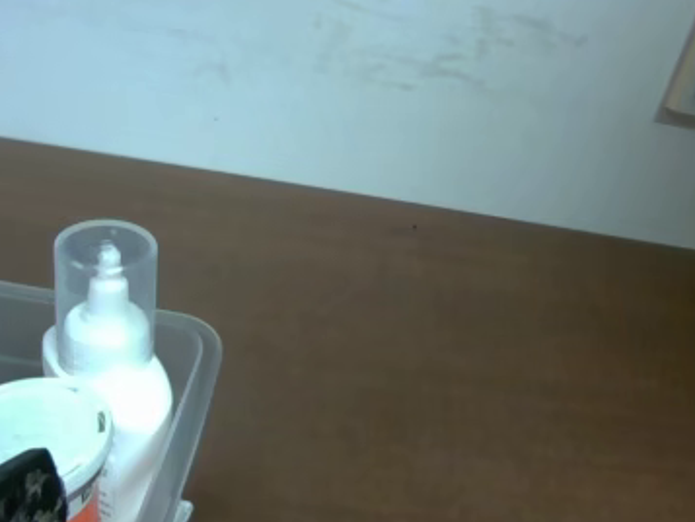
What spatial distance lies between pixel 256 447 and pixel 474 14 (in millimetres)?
424

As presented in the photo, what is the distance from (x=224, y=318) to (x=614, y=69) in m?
0.432

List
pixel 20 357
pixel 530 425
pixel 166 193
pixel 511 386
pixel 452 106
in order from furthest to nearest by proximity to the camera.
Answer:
pixel 452 106, pixel 166 193, pixel 511 386, pixel 530 425, pixel 20 357

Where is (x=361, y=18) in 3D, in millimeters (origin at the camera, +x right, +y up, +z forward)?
(12, 216, 559)

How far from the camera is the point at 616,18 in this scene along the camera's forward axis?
0.564 m

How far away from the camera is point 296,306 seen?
17.56 inches

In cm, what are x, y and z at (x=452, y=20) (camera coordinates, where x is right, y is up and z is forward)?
(9.5, 21.6, 56.2)

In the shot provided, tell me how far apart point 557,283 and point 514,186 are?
13.4cm

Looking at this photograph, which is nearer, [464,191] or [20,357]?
[20,357]

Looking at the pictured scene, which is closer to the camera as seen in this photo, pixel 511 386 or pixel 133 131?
pixel 511 386

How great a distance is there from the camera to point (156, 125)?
59.7cm

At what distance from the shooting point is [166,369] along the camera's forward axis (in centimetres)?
23.6

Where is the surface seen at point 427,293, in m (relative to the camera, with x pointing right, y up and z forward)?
(0.063, -0.025, 0.494)

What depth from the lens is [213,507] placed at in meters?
0.293

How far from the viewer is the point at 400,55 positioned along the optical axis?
0.575 meters

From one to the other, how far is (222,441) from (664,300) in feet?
1.378

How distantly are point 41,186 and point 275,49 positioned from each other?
0.232 metres

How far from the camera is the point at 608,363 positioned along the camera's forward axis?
455mm

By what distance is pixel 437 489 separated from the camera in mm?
324

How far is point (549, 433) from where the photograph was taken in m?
0.376

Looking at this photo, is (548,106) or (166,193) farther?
(548,106)

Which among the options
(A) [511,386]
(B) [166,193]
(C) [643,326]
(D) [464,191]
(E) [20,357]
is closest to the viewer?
(E) [20,357]

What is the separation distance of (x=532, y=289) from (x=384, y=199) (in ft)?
0.595
